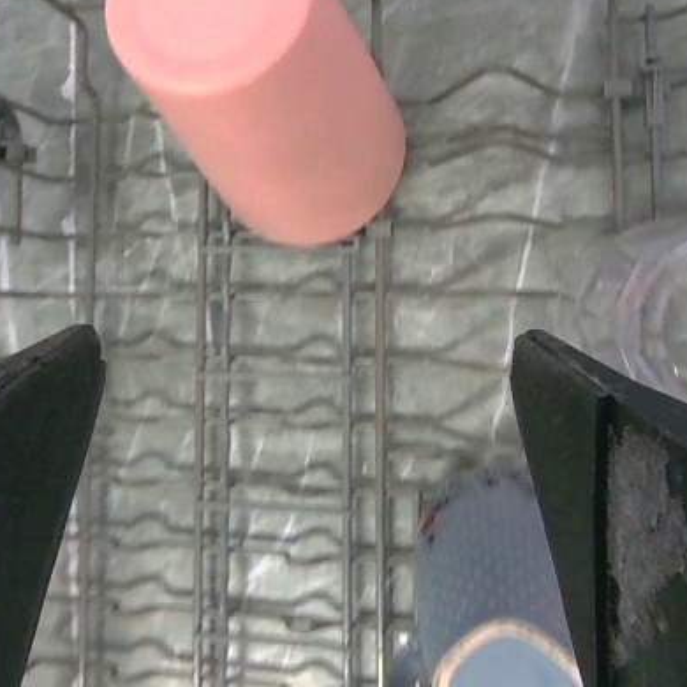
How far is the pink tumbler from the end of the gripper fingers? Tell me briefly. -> Estimated at 9.2 centimeters.
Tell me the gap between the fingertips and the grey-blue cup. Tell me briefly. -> About 11.7 centimeters from the grey-blue cup.
